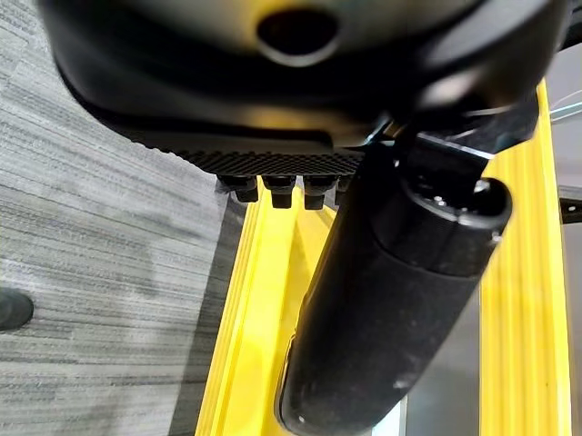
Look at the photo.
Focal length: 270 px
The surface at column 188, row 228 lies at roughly 63.4 cm from the camera.
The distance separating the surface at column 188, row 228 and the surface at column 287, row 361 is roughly 58.5 cm.
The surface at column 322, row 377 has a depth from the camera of 9.5 cm.
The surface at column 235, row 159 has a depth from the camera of 8.0 cm.
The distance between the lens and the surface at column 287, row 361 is 11.2 cm.
